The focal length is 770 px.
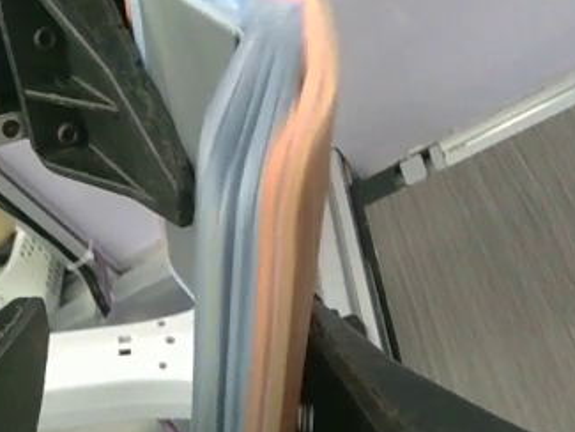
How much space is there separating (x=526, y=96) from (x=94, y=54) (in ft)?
2.036

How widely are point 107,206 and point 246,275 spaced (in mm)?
737

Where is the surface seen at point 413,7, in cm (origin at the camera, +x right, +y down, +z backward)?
(10.6, -18.1, -68.8)

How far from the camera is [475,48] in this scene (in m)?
0.722

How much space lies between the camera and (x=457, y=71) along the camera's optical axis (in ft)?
2.416

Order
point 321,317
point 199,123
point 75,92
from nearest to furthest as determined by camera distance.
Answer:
point 321,317
point 199,123
point 75,92

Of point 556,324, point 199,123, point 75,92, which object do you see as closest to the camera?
point 199,123

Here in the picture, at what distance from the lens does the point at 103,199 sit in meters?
0.801

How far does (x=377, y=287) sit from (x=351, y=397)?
55.6 cm

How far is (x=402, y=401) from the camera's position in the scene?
0.094 meters

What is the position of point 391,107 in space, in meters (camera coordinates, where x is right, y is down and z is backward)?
(0.097, -0.105, -0.757)

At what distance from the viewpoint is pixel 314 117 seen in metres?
0.092

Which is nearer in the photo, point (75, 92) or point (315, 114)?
point (315, 114)

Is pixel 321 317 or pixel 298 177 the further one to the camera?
pixel 321 317

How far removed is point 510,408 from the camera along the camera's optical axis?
524 millimetres

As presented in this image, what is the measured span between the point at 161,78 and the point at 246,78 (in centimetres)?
8.4

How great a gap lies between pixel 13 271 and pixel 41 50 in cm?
64.8

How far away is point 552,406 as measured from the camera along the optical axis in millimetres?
510

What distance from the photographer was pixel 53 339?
1.524ft

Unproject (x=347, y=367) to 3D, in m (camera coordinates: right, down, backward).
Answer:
(0.008, 0.021, -0.107)

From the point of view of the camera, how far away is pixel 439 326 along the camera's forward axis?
592mm

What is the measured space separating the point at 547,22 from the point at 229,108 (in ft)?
2.211
